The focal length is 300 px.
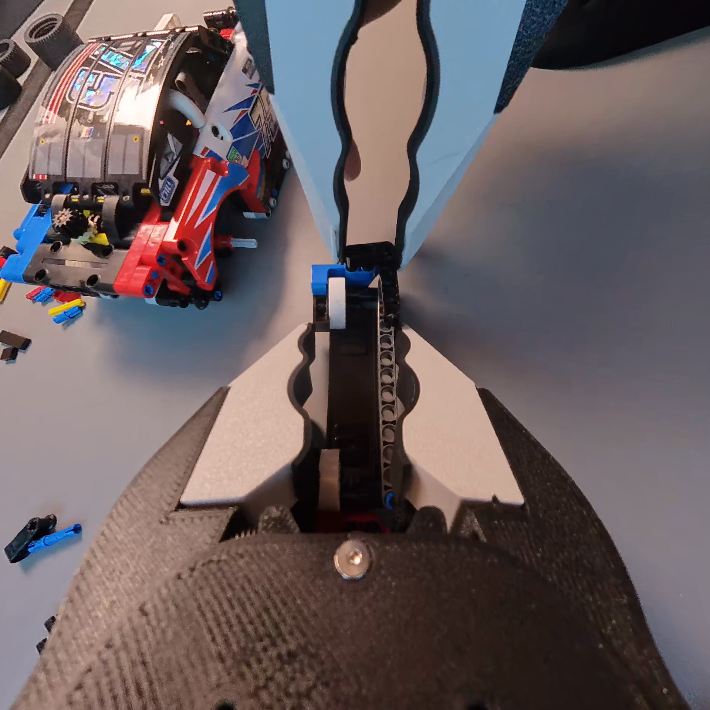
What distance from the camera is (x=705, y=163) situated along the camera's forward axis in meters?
0.155

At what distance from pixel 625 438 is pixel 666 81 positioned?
0.213 m

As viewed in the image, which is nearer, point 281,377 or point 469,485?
point 469,485

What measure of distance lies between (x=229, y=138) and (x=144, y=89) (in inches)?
1.54

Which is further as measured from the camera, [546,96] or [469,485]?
[546,96]

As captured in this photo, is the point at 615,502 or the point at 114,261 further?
the point at 114,261

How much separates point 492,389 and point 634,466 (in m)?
0.060

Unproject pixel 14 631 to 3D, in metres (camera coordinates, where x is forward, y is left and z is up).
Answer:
(0.142, 0.162, -0.132)

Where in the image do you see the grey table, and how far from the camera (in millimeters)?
(576,269), 150 millimeters

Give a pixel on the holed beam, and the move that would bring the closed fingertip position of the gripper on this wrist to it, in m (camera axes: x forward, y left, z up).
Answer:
(387,388), offset (-0.022, -0.014, -0.029)

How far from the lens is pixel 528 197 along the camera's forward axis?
167 mm

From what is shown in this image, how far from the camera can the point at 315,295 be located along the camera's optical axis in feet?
0.486

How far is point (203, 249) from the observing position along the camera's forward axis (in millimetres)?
145

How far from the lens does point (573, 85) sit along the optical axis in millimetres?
185

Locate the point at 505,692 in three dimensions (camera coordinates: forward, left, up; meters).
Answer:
(0.038, -0.019, -0.043)

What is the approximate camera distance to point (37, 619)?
0.142 metres

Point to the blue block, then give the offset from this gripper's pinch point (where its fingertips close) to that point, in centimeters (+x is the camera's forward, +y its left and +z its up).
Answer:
(321, 278), offset (-0.9, 1.6, 2.2)

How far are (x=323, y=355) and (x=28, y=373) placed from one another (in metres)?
0.192

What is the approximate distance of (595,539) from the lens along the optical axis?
5.7 cm

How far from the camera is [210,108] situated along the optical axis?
0.161 meters

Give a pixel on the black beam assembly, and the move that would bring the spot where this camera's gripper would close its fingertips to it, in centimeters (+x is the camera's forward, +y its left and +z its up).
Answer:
(359, 384), offset (-0.9, -0.2, -2.9)
